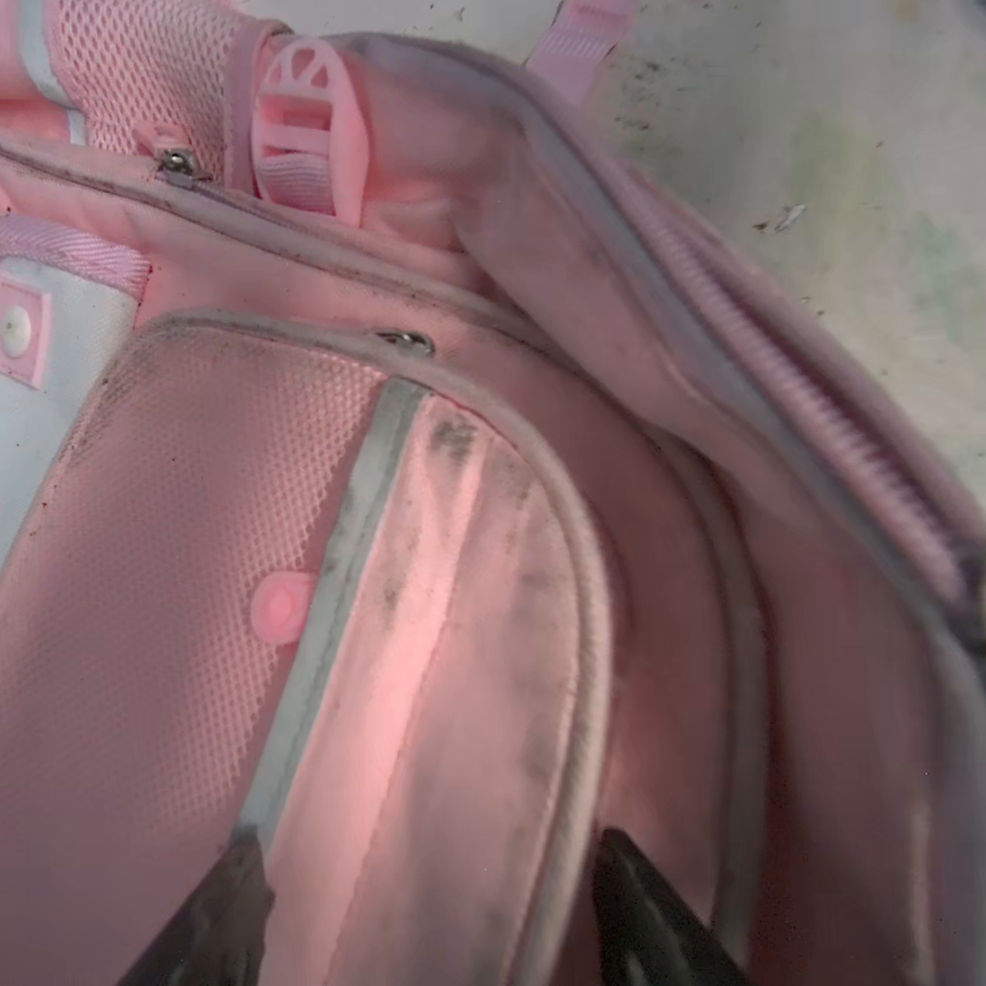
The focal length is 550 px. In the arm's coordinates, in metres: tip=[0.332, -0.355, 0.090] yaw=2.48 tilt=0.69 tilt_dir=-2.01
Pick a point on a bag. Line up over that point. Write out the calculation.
Bag: pixel (291, 522)
Where the gripper would land: (420, 859)
Offset right in the image ≈ -0.025 m
Offset up in the image ≈ 0.055 m
Image right, in the arm's axes = (cos(yaw), sin(yaw)) = (cos(2.48), sin(2.48)) = (-0.789, 0.614)
Image up, in the arm's axes = (-sin(yaw), cos(yaw)) = (-0.614, -0.789)
Move = offset right × image right + offset up × image up = -0.025 × (-0.789, 0.614) + 0.055 × (-0.614, -0.789) = (-0.014, -0.059) m
Goal = tip + move = (0.332, -0.355) + (-0.014, -0.059) = (0.318, -0.414) m
Distance to move = √((-0.014)² + (-0.059)²) = 0.061 m
Lined up before moving (within 0.02 m)? 0.061 ≥ 0.02, so no
